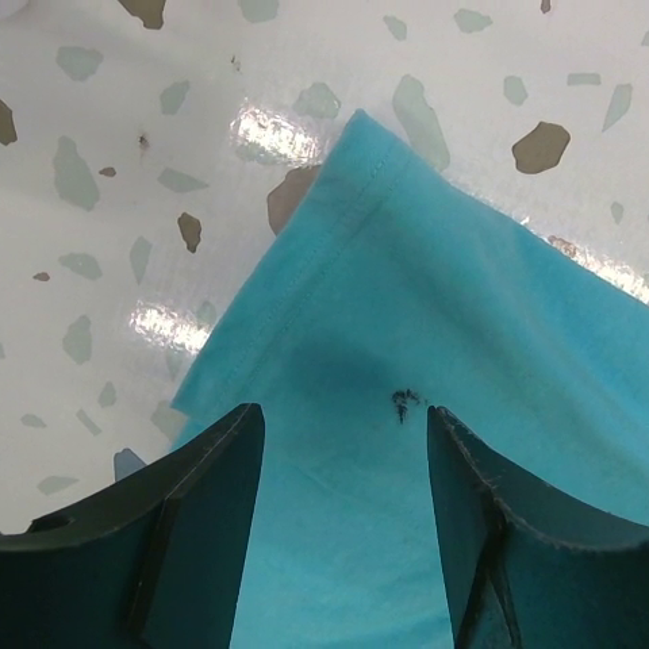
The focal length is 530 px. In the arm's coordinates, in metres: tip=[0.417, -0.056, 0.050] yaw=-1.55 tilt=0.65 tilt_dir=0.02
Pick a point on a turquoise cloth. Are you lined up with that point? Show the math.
Turquoise cloth: at (395, 287)
Going straight down, the gripper lands at: (346, 380)
Gap right in the picture ≈ 0.016 m
Gap up in the picture ≈ 0.033 m
Picture right, in the arm's axes = (cos(yaw), sin(yaw)) = (cos(-1.55), sin(-1.55)) = (0.021, -1.000)
Picture up, in the arm's axes = (-sin(yaw), cos(yaw)) = (1.000, 0.021)
Move = gap right × picture right + gap up × picture up = 0.016 × (0.021, -1.000) + 0.033 × (1.000, 0.021) = (0.033, -0.015) m
New position = tip + move = (0.417, -0.056) + (0.033, -0.015) = (0.450, -0.071) m
Distance to move = √(0.033² + (-0.015)²) = 0.036 m
Lined up (within 0.02 m)? 0.036 ≥ 0.02, so no
